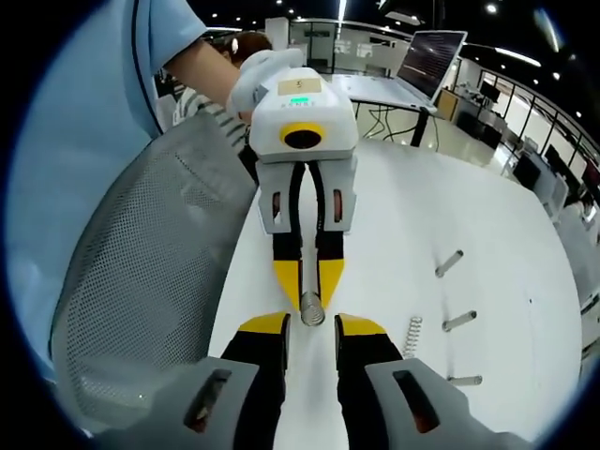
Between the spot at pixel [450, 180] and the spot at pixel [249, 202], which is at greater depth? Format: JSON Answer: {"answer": "spot at pixel [450, 180]"}
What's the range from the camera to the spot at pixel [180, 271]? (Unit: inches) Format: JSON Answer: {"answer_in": 8}
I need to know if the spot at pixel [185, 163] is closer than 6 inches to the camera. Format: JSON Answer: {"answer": false}
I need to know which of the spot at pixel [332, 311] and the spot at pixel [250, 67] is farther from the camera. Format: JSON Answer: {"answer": "spot at pixel [332, 311]"}
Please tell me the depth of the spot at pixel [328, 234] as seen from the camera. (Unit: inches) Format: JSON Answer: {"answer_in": 6}
